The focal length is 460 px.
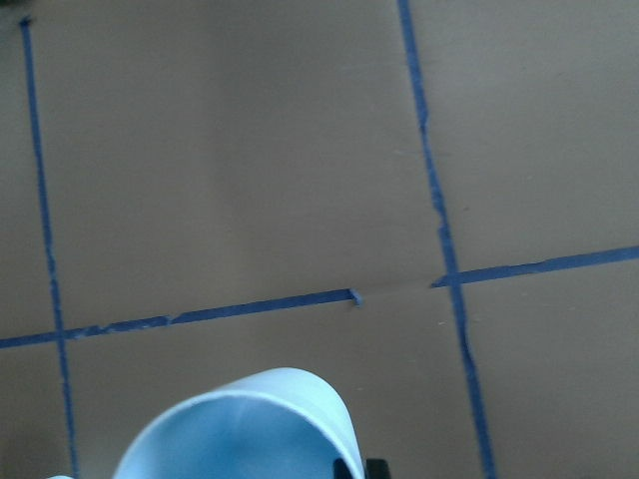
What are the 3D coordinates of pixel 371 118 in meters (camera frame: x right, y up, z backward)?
(0.046, 0.108, -0.416)

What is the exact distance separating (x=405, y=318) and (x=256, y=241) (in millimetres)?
154

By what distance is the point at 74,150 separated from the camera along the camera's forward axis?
1.581ft

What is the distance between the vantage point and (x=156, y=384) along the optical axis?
0.449 m

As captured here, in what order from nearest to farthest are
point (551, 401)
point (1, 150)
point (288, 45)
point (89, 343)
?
1. point (551, 401)
2. point (288, 45)
3. point (89, 343)
4. point (1, 150)

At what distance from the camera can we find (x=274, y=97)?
1.435 feet

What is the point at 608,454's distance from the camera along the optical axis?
0.362m

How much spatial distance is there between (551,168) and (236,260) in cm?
28.8

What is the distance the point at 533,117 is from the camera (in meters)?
0.387

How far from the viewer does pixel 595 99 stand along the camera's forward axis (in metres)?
0.377

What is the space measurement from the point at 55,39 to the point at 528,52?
477 millimetres

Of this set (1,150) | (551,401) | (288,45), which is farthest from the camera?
(1,150)

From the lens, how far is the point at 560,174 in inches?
14.96

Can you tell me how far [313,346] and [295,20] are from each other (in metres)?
0.306

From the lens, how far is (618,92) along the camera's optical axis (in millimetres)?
374

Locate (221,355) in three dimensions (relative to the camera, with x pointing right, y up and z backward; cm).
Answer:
(-9.4, -11.1, -43.6)

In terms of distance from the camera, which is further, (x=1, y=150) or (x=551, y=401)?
(x=1, y=150)

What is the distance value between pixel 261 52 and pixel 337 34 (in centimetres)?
7.5

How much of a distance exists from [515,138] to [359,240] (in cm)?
15.8

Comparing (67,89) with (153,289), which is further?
(67,89)

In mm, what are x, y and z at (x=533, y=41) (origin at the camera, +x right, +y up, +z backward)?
(180, 167, -390)

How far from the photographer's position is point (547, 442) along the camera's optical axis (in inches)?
14.63
